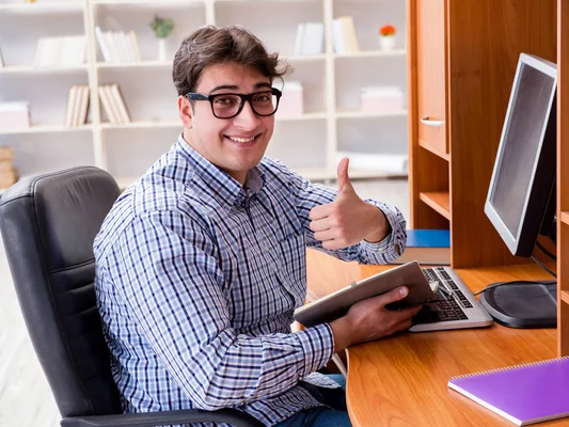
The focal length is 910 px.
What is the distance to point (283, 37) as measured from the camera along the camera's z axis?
693cm

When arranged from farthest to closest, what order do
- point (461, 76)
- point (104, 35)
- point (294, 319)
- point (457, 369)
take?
point (104, 35), point (461, 76), point (294, 319), point (457, 369)

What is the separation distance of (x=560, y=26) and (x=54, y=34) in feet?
19.5

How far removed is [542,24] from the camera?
86.4 inches

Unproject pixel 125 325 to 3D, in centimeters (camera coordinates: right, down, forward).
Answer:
(-28, 20, 162)

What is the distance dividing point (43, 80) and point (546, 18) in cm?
534

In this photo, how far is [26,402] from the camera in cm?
326

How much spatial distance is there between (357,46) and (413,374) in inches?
214

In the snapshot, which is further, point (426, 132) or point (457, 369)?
point (426, 132)

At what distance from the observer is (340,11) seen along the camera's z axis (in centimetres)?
695

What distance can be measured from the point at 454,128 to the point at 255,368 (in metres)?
0.95

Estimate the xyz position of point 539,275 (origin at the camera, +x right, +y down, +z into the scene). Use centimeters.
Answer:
(60, 15, 211)

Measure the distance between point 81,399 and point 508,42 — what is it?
131 cm

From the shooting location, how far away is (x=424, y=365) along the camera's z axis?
1576mm

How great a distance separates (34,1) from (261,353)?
570 cm

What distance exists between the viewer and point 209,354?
148cm

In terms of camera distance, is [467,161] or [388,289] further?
[467,161]

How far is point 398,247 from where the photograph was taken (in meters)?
2.13

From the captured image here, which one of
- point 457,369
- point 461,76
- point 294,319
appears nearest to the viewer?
point 457,369

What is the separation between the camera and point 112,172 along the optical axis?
23.4 ft

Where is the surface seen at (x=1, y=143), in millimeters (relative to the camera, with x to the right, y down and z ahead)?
(-2175, -538, 7008)

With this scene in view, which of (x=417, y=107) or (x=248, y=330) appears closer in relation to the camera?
(x=248, y=330)

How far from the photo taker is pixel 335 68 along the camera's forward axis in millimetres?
7038
